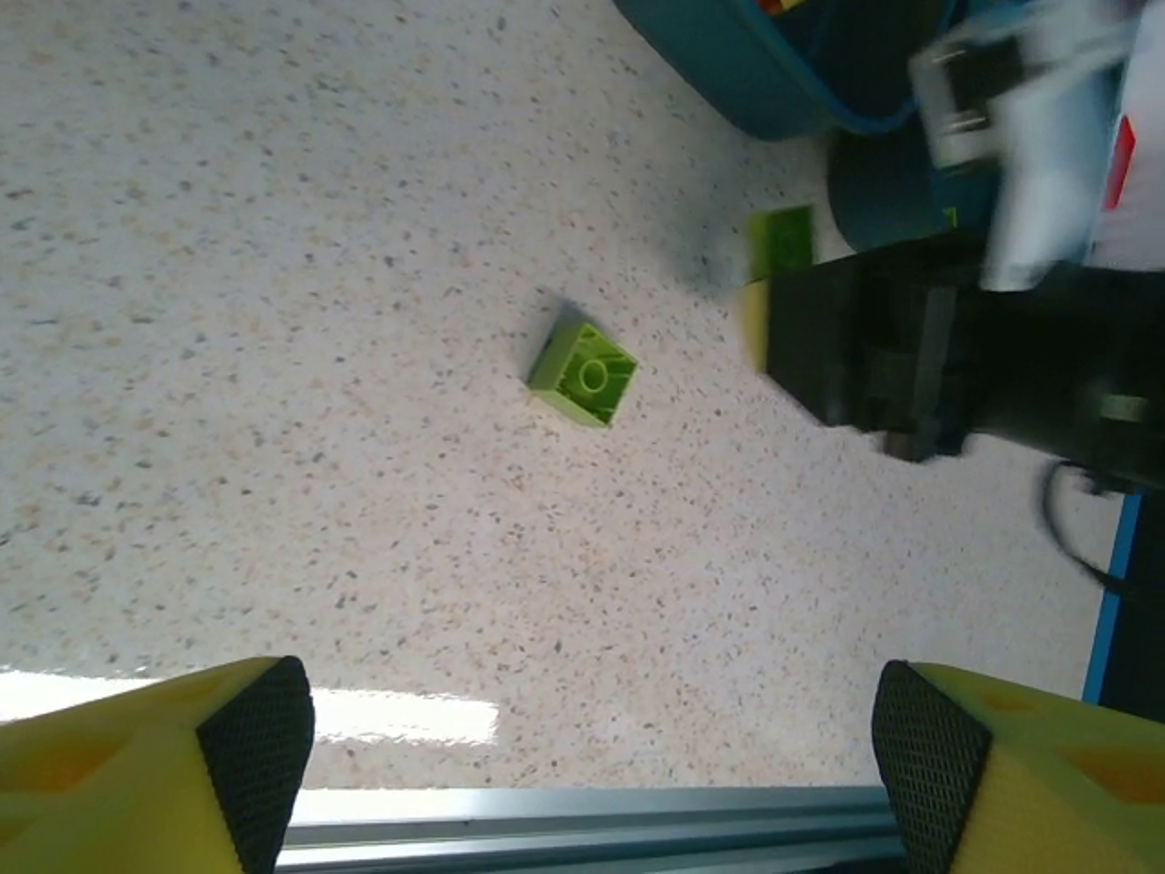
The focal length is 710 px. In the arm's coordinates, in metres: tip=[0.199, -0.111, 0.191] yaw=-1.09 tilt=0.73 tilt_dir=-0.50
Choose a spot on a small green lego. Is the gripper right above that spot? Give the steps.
Small green lego: at (585, 370)
Spot straight below the gripper: (277, 499)
Gap right in the image ≈ 0.116 m
Gap up in the image ≈ 0.043 m
Image right, in the arm's axes = (cos(yaw), sin(yaw)) = (cos(-1.09), sin(-1.09)) = (0.462, -0.887)
Image up, in the arm's axes = (-sin(yaw), cos(yaw)) = (0.887, 0.462)
Move = gap right × image right + gap up × image up = 0.116 × (0.462, -0.887) + 0.043 × (0.887, 0.462) = (0.092, -0.083) m
New position = tip + move = (0.199, -0.111) + (0.092, -0.083) = (0.291, -0.194) m
Distance to move = √(0.092² + (-0.083)²) = 0.124 m
Lined up (within 0.02 m)? 0.124 ≥ 0.02, so no
